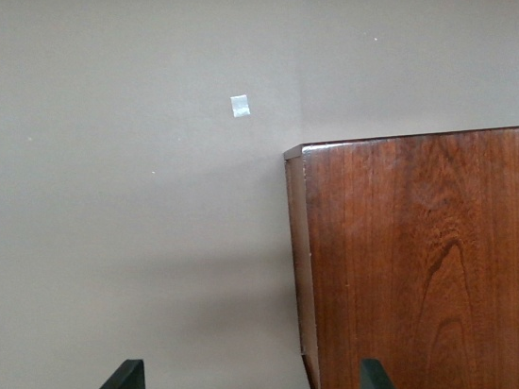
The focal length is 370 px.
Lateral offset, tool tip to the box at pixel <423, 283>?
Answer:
Right: 17.0 cm.
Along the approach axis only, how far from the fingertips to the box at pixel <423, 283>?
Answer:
Roughly 23.0 cm.
